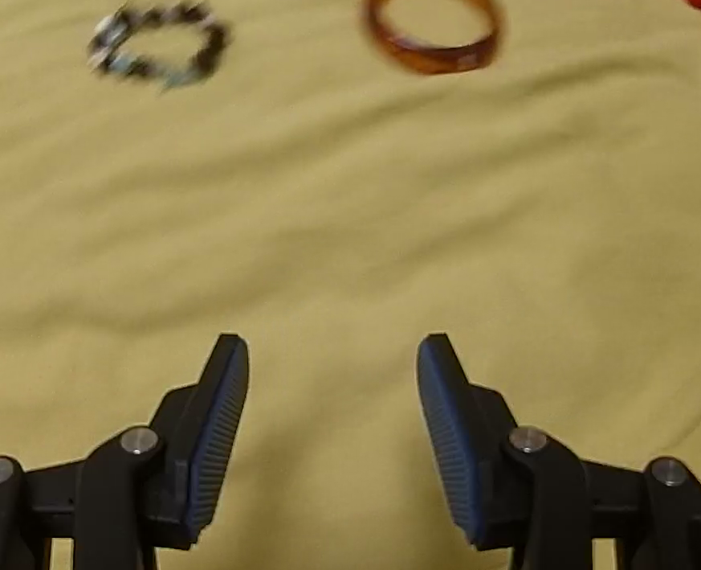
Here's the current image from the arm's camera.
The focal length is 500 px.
**Question:** In this picture, how far from the camera is point (259, 432) in cm? No need to be exact.
**Answer:** Estimated at 18 cm.

**Question:** Report the depth value at point (318, 444). [cm] No need to be exact.
**Answer:** 18 cm or so.

**Question:** Q: distance between point (201, 569) and point (259, 432) in cm? No need to be exact.
**Answer:** The distance is about 6 cm.

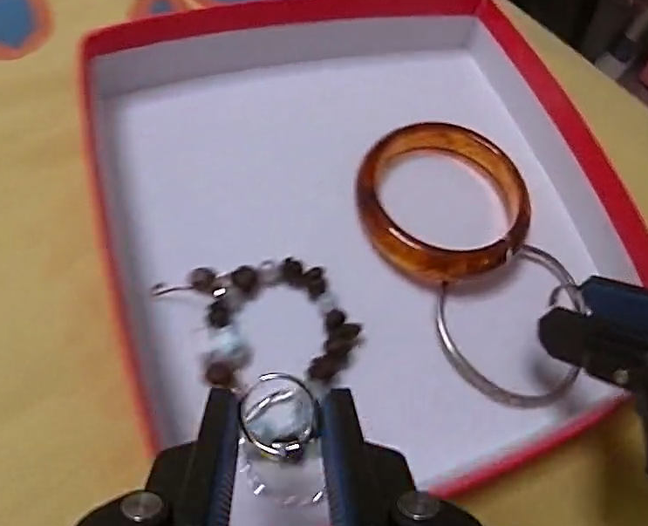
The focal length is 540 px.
**Question:** In this picture, how far from the camera is point (12, 92) in cm? No need to be exact.
**Answer:** Estimated at 22 cm.

**Question:** Report the depth value at point (331, 433). [cm] No need to be exact.
**Answer:** 10 cm or so.

**Question:** Q: distance between point (12, 92) and point (105, 255) in cm? No need to be exact.
**Answer:** The distance is about 13 cm.

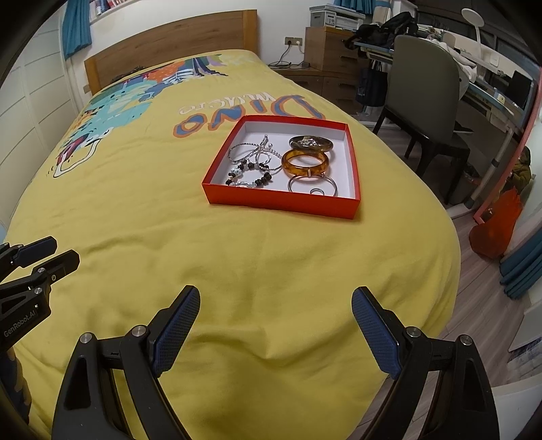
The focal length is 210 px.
**Question:** In this picture, how far from the camera is point (207, 137) in cm? No need to be exact.
**Answer:** Estimated at 38 cm.

**Question:** Report the depth value at point (151, 328). [cm] No need to be exact.
**Answer:** 7 cm or so.

**Question:** Q: distance between point (433, 105) and point (151, 328) in cm? No need to be exact.
**Answer:** The distance is about 102 cm.

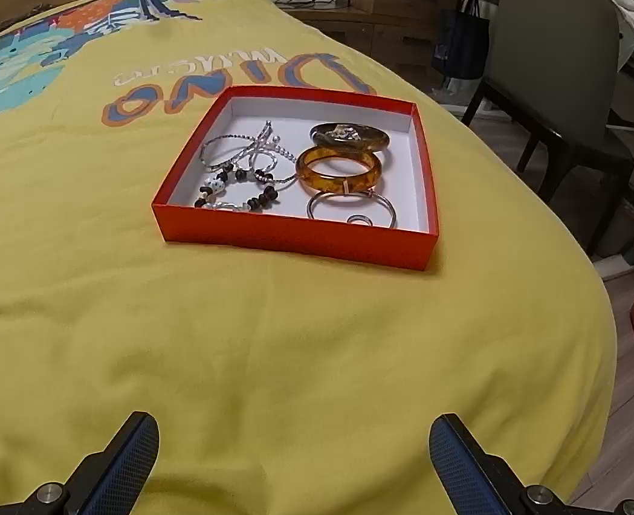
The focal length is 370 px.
**Question:** In this picture, how far from the camera is point (278, 77) in cm? No need to be exact.
**Answer:** Estimated at 48 cm.

**Question:** Report the depth value at point (381, 303). [cm] No need to be exact.
**Answer:** 24 cm or so.

**Question:** Q: distance between point (51, 112) and point (487, 25) in cm? No need to be exact.
**Answer:** The distance is about 177 cm.

